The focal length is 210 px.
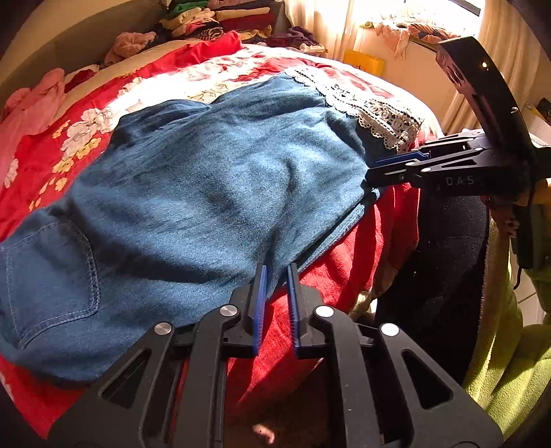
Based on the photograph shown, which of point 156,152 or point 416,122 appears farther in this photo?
point 416,122

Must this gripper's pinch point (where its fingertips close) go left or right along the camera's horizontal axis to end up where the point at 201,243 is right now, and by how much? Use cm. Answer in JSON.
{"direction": "left", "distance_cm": 4.7}

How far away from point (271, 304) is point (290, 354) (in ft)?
0.136

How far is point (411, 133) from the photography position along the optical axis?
187 mm

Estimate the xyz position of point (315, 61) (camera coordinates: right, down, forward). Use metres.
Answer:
(0.104, -0.406, 0.428)

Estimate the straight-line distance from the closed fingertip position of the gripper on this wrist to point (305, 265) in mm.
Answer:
23

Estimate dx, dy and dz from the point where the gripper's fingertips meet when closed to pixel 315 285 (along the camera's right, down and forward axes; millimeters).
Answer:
(30, 13, 16)

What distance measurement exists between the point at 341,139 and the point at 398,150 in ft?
0.220

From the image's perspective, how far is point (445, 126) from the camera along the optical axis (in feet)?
3.350

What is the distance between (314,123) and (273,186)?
0.101 m

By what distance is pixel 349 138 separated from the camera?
0.202 m

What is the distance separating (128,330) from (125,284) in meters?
0.031

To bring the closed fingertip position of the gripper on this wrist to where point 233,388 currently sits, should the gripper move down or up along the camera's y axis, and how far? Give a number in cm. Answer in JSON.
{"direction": "down", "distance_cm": 7.5}

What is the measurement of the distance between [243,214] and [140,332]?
104 mm

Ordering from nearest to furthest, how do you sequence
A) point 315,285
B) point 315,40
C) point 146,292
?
point 146,292
point 315,285
point 315,40

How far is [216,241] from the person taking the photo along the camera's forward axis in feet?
0.435

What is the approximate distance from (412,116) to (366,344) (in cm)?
23.8

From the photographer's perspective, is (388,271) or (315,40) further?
(315,40)

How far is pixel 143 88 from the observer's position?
30.4 centimetres

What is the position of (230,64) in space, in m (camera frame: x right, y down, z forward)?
(-0.098, -0.349, 0.375)

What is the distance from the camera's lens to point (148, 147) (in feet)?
0.552

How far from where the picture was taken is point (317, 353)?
0.065 metres

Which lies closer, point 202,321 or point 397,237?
point 202,321

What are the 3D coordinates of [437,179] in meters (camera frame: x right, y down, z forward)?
(0.105, -0.026, 0.105)

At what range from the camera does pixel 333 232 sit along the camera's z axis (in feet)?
0.502

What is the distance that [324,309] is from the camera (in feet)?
0.255

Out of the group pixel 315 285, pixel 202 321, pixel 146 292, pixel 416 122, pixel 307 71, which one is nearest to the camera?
pixel 202 321
